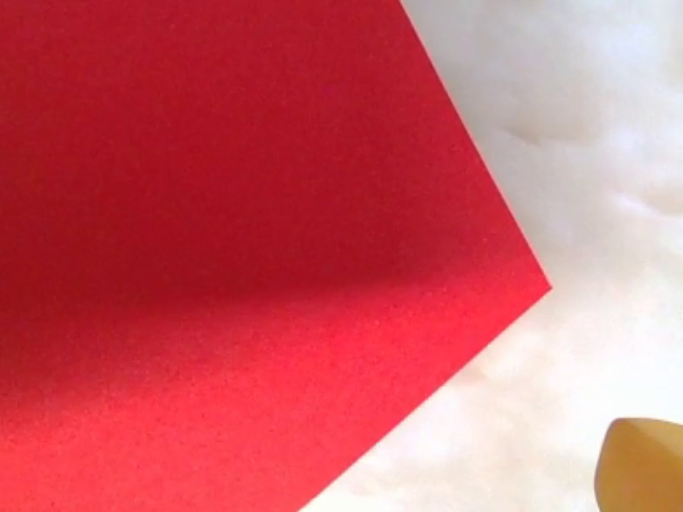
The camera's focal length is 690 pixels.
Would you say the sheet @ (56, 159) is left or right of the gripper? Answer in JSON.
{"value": "left"}
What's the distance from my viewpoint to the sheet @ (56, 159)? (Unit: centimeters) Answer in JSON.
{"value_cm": 9.5}
